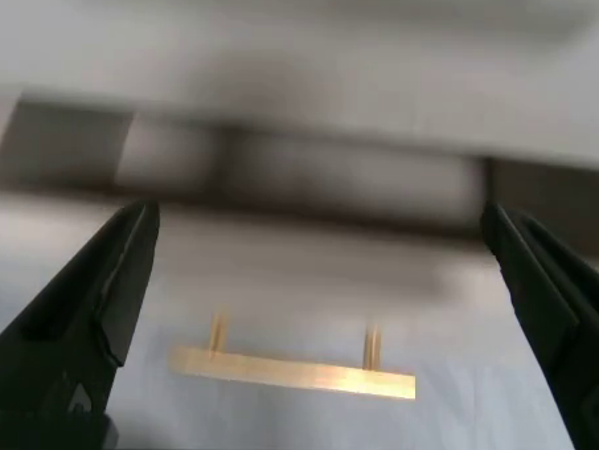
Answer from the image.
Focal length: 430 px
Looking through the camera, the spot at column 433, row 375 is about 64.2 centimeters away.
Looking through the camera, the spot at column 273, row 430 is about 60.3 centimeters away.
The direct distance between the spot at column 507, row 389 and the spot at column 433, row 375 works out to 11.0 centimeters.
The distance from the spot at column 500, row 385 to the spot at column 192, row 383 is 45.3 centimeters.
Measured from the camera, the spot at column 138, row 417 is 60.7 centimeters away.
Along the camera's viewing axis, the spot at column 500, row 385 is 63.9 centimeters out.
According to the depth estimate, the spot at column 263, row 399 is 61.8 centimeters from the camera.
